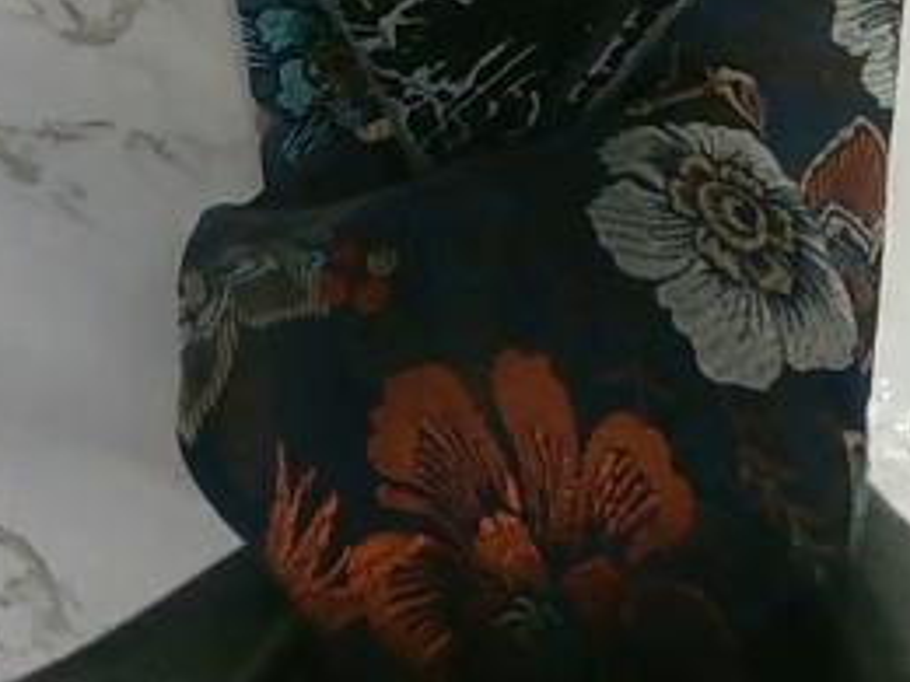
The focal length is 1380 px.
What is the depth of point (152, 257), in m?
0.146
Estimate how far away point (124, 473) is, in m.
0.153
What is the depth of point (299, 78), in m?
0.137
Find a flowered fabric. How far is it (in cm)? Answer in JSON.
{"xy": [526, 396], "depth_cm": 9.9}
